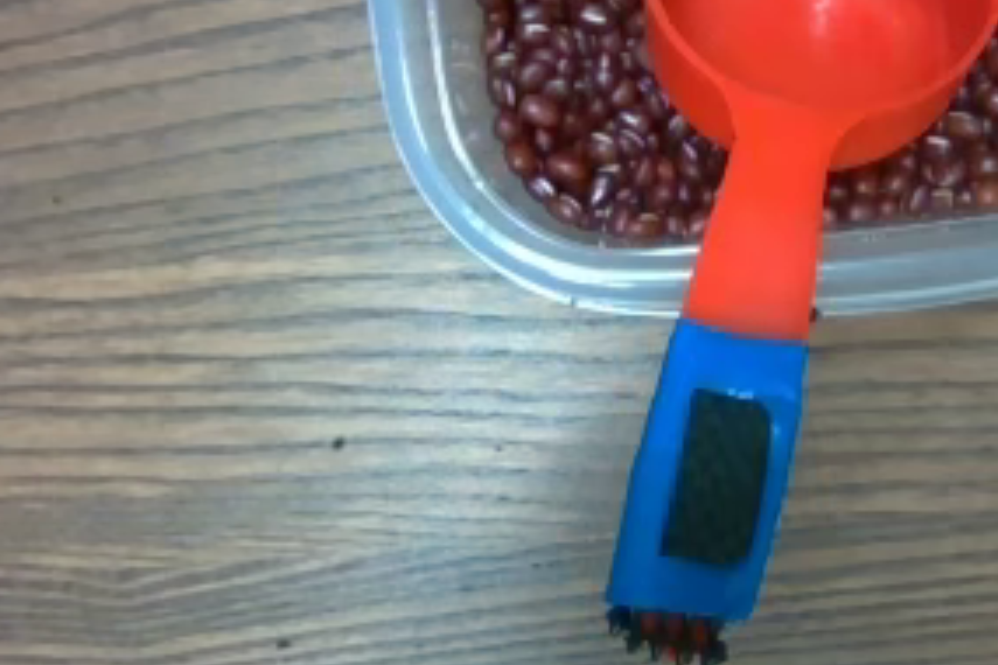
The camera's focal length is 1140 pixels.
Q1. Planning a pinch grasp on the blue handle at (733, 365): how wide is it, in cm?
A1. Close to 2.3 centimeters.

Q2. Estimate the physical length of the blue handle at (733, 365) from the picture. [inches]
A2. It's about 1.7 inches long.

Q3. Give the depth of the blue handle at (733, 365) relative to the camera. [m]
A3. Somewhere near 0.177 meters.

